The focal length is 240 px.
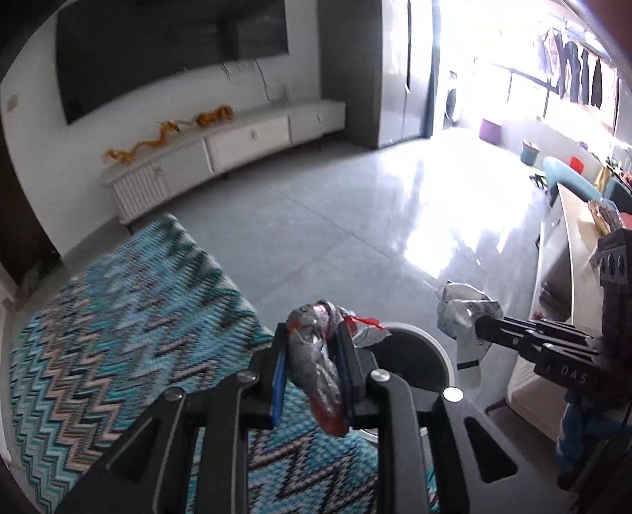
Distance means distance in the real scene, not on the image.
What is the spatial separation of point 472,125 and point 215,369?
4.25 m

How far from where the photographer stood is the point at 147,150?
1.06m

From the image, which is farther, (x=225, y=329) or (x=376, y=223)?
(x=376, y=223)

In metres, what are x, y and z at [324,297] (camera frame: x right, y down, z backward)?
(0.042, 0.108, -0.849)

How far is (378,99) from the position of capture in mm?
1463

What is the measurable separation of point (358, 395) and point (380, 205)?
1.27m

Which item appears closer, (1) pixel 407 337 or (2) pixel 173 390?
(2) pixel 173 390

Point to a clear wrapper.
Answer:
[316, 367]

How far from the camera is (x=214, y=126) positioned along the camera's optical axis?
1.21 m

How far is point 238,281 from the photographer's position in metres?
0.91

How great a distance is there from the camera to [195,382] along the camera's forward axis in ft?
0.68

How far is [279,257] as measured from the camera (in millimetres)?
994

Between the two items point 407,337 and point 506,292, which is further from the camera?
point 506,292

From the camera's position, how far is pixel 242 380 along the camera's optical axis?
0.07 m

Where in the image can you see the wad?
[460, 310]

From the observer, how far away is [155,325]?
0.823 ft

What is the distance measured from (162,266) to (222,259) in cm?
70.4

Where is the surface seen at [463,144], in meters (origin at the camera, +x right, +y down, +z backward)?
(1.782, -1.430, -2.182)

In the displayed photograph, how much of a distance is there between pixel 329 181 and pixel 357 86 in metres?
0.93
